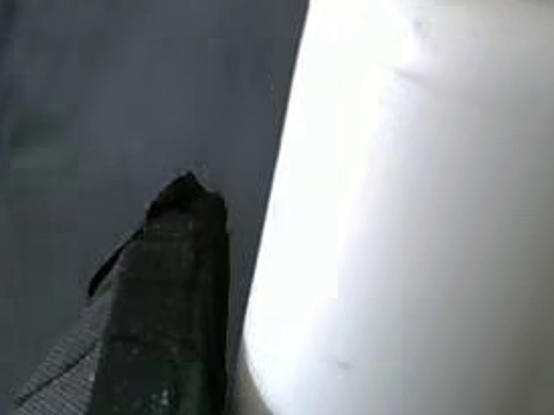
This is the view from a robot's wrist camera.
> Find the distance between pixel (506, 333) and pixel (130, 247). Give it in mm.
37 mm.
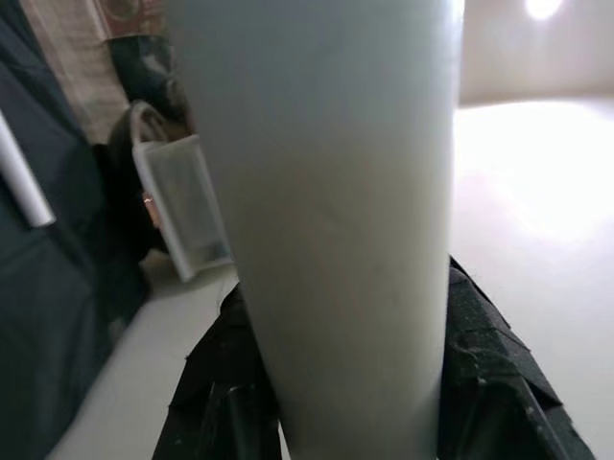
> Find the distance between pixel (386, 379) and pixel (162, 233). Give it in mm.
721 mm.
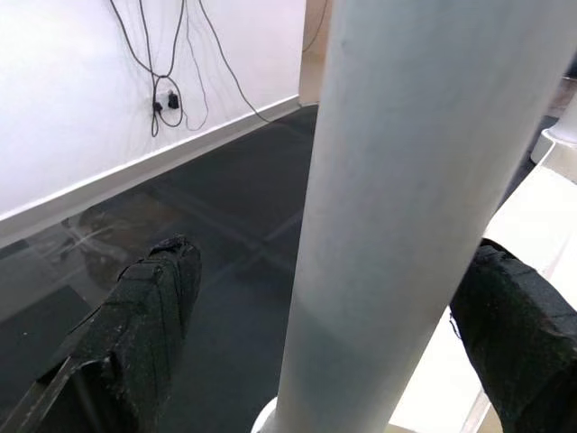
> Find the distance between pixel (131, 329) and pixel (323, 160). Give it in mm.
47 mm.
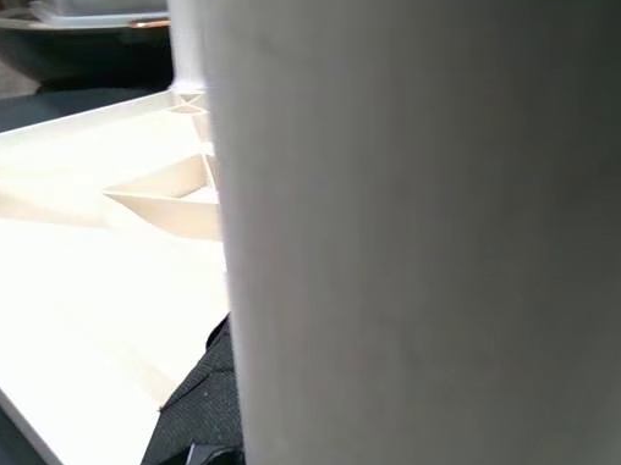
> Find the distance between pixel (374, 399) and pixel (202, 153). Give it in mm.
291 mm.
